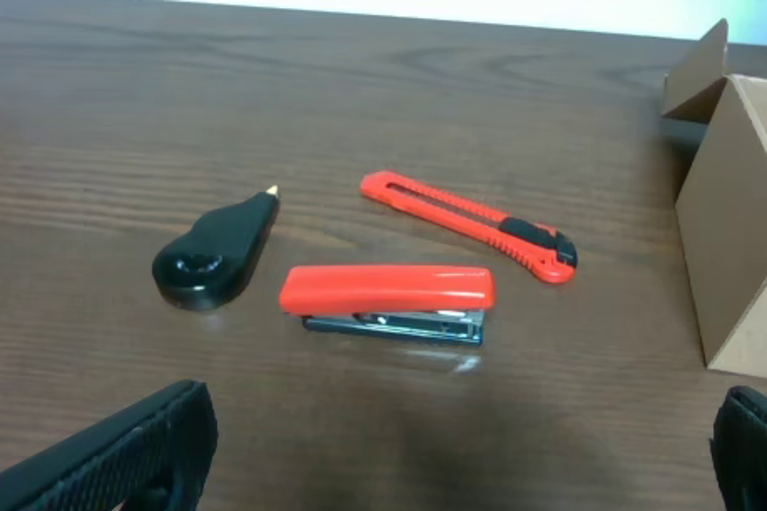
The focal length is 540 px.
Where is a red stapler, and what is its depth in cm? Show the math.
Pixel: (403, 303)
Edge pixels: (282, 289), (488, 307)
Apparent size = √((488 - 282)² + (307 - 289)²) = 207 px
Physical size ≈ 10.0 cm
Depth = focal length · physical size / apparent size = 540 · 10.0 / 207 = 26.1 cm
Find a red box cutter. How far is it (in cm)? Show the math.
Pixel: (533, 244)
Edge pixels: (376, 172), (575, 267)
Apparent size = √((575 - 376)² + (267 - 172)²) = 221 px
Physical size ≈ 14.3 cm
Depth = focal length · physical size / apparent size = 540 · 14.3 / 221 = 34.9 cm
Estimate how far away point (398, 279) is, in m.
0.259
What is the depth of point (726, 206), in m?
0.284
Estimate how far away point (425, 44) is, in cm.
53.6
